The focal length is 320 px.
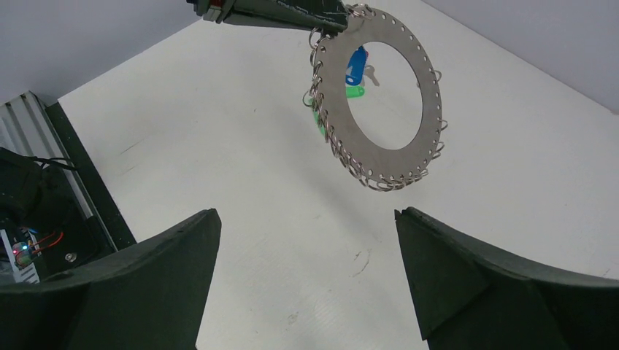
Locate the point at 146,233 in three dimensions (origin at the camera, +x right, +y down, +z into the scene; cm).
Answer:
(-24.4, 8.3, 46.6)

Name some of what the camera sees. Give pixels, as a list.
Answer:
- blue tag [356, 63]
- keyring [431, 109]
- green tag [354, 92]

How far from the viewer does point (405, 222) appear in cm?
13.8

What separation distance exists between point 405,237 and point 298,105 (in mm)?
448

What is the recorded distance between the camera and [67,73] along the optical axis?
2.095 feet

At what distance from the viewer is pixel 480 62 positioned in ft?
1.868

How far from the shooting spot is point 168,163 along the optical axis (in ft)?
1.700

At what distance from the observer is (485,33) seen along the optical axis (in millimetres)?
591

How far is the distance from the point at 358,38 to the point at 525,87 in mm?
454

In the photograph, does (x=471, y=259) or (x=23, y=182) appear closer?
(x=471, y=259)

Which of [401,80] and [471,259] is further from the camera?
[401,80]

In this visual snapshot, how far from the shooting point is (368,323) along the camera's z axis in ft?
1.293

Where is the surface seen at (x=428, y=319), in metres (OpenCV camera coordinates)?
(0.042, 0.050, 0.111)

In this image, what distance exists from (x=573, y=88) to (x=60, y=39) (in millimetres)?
927

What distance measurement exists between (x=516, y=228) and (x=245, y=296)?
38.2 cm

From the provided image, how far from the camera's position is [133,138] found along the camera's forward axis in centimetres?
54.6

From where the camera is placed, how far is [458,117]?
520 millimetres
